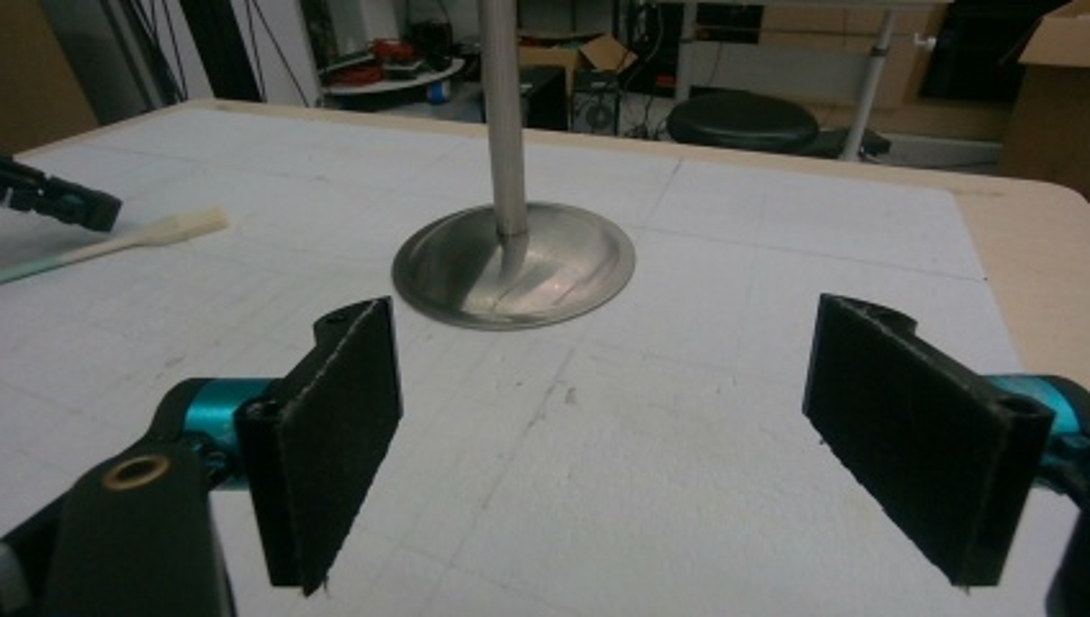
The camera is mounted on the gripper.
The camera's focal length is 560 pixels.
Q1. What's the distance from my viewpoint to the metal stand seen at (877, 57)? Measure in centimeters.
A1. 160.5 centimetres.

